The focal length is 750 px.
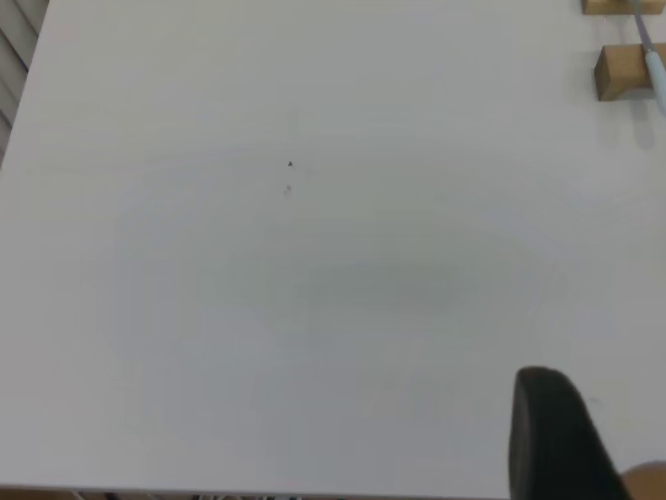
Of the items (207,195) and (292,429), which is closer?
(292,429)

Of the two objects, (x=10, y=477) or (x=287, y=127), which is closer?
(x=10, y=477)

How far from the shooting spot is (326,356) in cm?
49.2

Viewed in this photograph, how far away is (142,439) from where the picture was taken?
478mm

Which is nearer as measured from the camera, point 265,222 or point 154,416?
point 154,416

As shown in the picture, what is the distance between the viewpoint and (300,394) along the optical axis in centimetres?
48.2

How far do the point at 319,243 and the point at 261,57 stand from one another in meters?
0.18

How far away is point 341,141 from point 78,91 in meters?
0.21

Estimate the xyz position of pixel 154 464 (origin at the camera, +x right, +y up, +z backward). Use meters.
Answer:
(-0.109, -0.132, -0.470)

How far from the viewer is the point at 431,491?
44.9 centimetres

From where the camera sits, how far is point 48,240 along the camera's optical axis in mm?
547

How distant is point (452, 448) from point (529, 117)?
25.6 centimetres

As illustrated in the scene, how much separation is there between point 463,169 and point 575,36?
0.505ft

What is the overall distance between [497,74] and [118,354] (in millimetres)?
347

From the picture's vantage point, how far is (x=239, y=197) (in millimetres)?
551

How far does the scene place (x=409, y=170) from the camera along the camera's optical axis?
55.0 cm

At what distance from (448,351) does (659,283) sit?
14.8cm

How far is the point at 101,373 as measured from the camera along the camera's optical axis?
499 millimetres

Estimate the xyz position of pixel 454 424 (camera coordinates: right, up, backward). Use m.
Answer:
(0.075, -0.108, -0.465)

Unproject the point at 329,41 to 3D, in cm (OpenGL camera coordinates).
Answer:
(-0.3, 16.9, -61.1)

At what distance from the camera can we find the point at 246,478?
462mm
